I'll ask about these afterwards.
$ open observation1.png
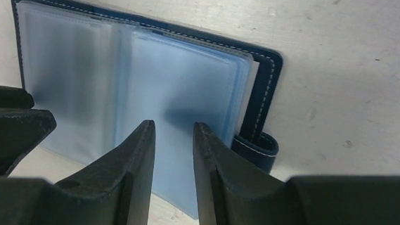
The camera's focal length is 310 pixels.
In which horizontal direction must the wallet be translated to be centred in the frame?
right
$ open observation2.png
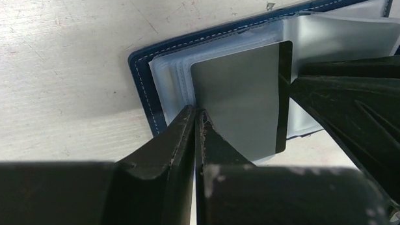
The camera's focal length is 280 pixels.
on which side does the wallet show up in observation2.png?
right
